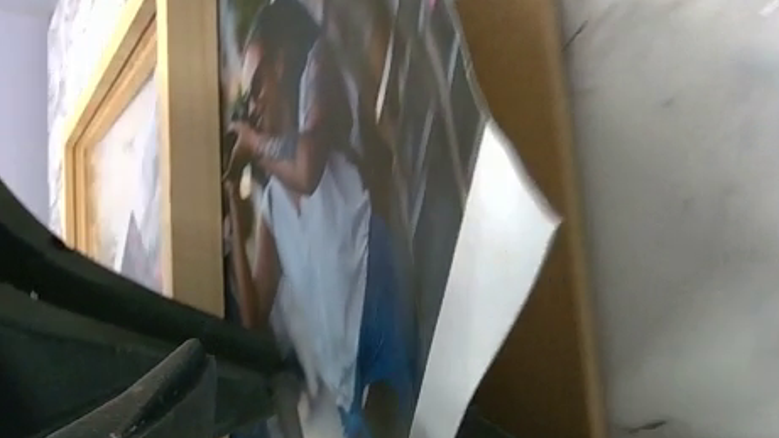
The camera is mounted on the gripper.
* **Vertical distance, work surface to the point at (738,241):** 0 mm
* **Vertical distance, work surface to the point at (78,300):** 62 mm
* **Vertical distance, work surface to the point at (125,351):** 55 mm
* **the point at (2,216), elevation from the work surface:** 82 mm
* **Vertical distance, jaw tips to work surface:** 27 mm
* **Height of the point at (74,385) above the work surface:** 66 mm
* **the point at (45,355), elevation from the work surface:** 74 mm
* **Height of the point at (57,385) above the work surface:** 70 mm
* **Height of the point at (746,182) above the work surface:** 0 mm
